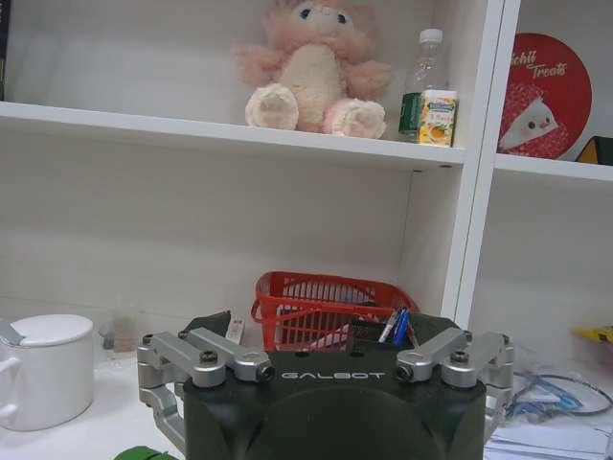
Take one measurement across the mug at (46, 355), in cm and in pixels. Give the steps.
Physical span ≈ 11.8 cm
Opposite edges: (46, 315), (46, 427)
Span in the image = 427 - 315 = 112 px
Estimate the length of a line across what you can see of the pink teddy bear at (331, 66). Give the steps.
Physical span ≈ 23.2 cm
Opposite edges: (238, 59), (390, 72)
Span in the image = √((390 - 238)² + (72 - 59)²) = 153 px
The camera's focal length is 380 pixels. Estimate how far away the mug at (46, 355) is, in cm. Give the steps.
Distance from the camera = focal length × physical span / span in the image = 380 × 11.8 / 112 = 40.0 cm
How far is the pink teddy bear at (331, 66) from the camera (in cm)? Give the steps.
Distance from the camera = focal length × physical span / span in the image = 380 × 23.2 / 153 = 57.6 cm
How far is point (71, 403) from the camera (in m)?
0.401
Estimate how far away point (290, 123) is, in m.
0.492
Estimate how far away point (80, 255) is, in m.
0.721
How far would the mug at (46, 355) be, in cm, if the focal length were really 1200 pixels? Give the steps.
Distance from the camera = focal length × physical span / span in the image = 1200 × 11.8 / 112 = 126.4 cm
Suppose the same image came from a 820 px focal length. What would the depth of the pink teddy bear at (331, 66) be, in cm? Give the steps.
Distance from the camera = focal length × physical span / span in the image = 820 × 23.2 / 153 = 124.3 cm
